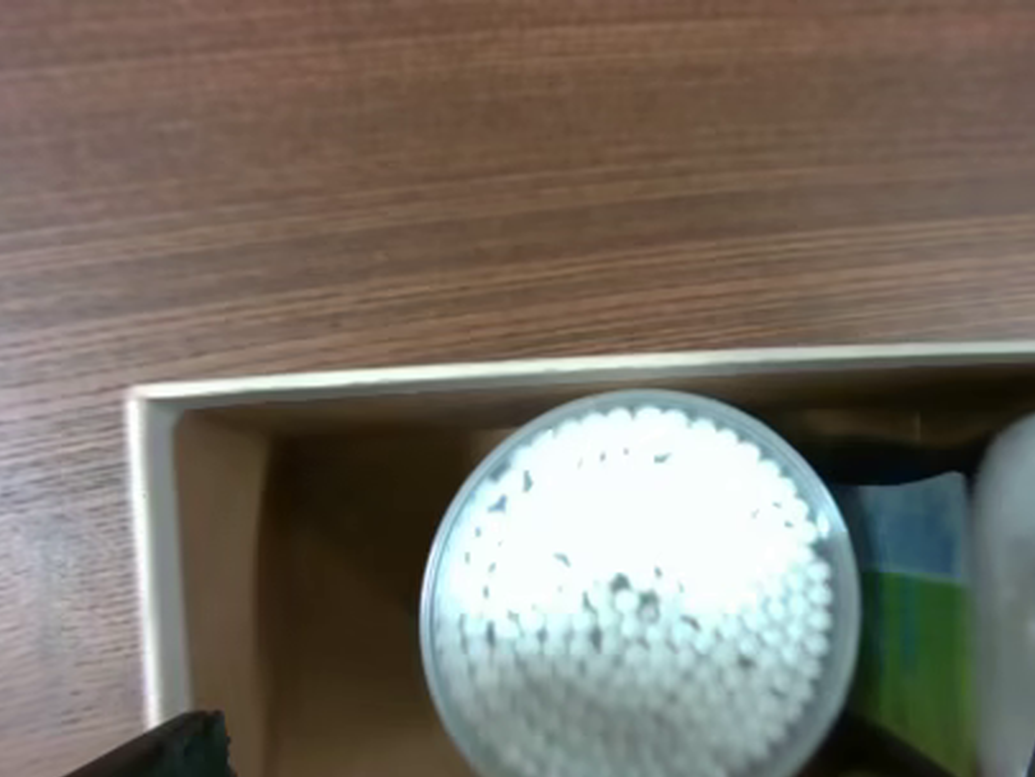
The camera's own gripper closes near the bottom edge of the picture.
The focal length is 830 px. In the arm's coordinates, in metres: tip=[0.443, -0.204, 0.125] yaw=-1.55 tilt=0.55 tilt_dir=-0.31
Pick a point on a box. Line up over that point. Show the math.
Box: pixel (302, 469)
Going straight down, the gripper lands at: (573, 669)
Gap right in the picture ≈ -0.061 m
Gap up in the picture ≈ 0.038 m
Picture right, in the arm's axes = (cos(yaw), sin(yaw)) = (cos(-1.55), sin(-1.55)) = (0.021, -1.000)
Picture up, in the arm's axes = (-sin(yaw), cos(yaw)) = (1.000, 0.021)
Move = gap right × picture right + gap up × picture up = -0.061 × (0.021, -1.000) + 0.038 × (1.000, 0.021) = (0.037, 0.062) m
Target = tip + move = (0.443, -0.204) + (0.037, 0.062) = (0.480, -0.142) m
Length of the move = √(0.037² + 0.062²) = 0.072 m
Lined up before moving (within 0.02 m)? 0.072 ≥ 0.02, so no
